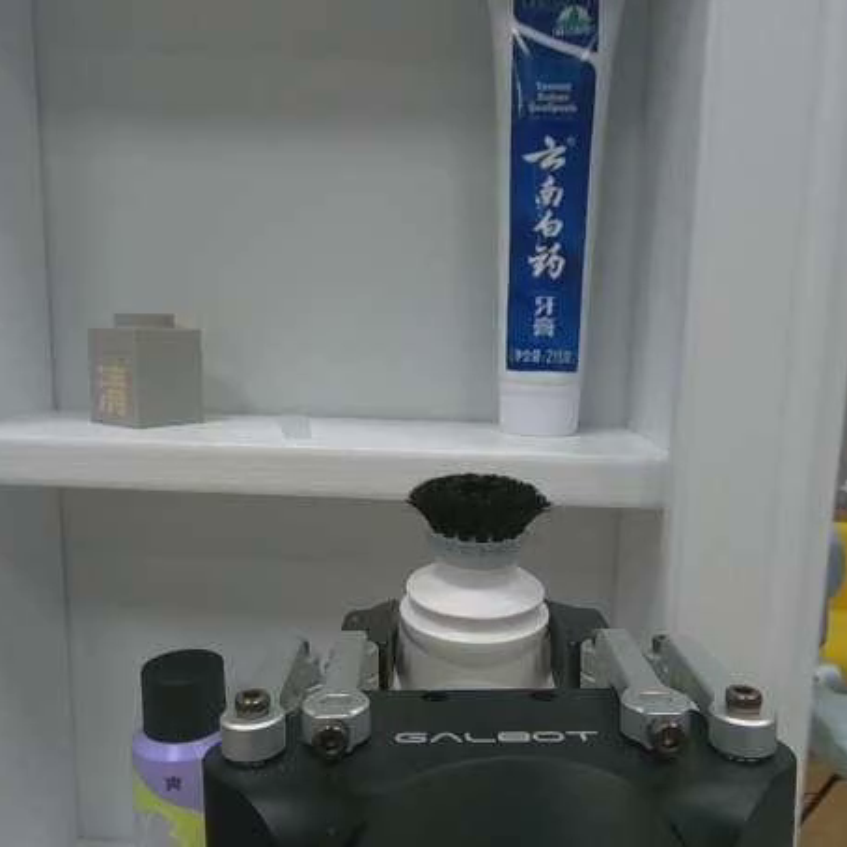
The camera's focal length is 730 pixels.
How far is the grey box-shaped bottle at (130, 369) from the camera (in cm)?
28.4
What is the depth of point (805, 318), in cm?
20.8
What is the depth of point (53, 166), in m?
0.326
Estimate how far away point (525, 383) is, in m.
0.285
